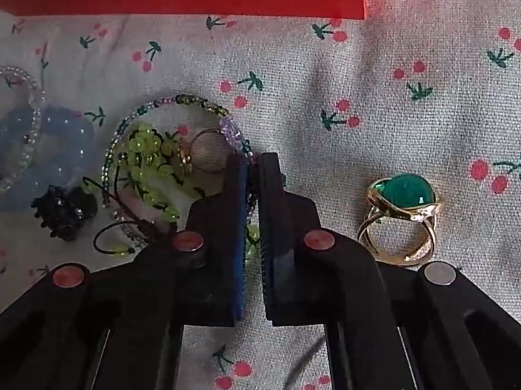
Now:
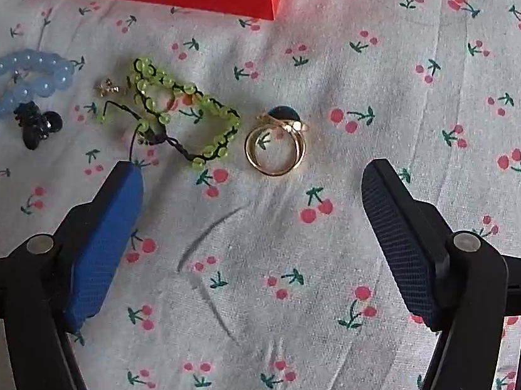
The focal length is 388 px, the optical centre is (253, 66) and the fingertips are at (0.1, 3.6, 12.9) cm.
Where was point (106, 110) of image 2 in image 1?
[148, 185]
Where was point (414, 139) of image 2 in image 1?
out of view
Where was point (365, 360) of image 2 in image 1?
out of view
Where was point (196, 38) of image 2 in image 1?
[255, 71]
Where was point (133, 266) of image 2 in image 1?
out of view
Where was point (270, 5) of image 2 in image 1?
out of view
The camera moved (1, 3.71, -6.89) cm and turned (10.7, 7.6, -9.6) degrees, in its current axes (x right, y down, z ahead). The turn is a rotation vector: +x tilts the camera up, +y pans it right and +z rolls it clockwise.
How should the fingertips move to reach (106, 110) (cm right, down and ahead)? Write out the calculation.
Match in image 1: (148, 185)
Lens distortion: small
Corrected for the turn = (148, 185) rotated by (-10.7, -7.6, 9.6) degrees = (52, 252)
Shift in y = 252 - 110 = 142 px
Pixels from centre = 252 - 66 = 186 px
Depth = (focal length * move down - pixels from centre * move ahead) / shift = (388 * 3.71 - 186 * (-6.89)) / 142 = (1439.48 - (-1281.54)) / 142 = 2721.02 / 142 = 19.2 cm
Right of the camera: about -7.7 cm
Down from the camera: about 2.3 cm
Offset = (right, down, depth) - fingertips = (-7.7, 2.3, 19.2) - (0.1, 3.6, 12.9) = (-7.8, -1.3, 6.3) cm
Would the fingertips close on that exact spot? no
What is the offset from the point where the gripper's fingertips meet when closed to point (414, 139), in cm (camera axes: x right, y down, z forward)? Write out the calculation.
Match in image 1: out of view, so can't triangulate
Estimated depth: about 15.2 cm
Right of the camera: about 6.8 cm
Down from the camera: about 3.1 cm
Offset = (right, down, depth) - fingertips = (6.8, 3.1, 15.2) - (0.1, 3.6, 12.9) = (6.7, -0.5, 2.3) cm
Would the fingertips close on that exact spot? no
